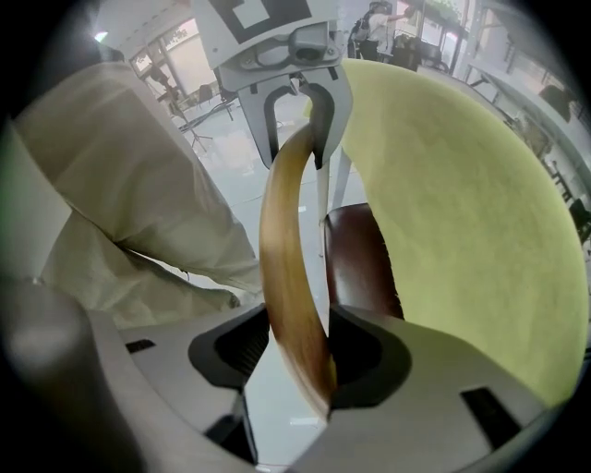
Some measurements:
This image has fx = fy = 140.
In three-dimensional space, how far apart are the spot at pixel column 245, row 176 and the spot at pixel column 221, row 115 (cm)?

I'd say 240.6 cm.

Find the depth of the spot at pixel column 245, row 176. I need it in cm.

About 126.5 cm.

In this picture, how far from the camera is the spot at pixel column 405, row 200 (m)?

Looks like 0.159 m.

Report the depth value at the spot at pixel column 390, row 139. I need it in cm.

15.2 cm, roughly.

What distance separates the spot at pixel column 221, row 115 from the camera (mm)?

2142 mm from the camera.

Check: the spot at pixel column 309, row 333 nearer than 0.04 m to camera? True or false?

False

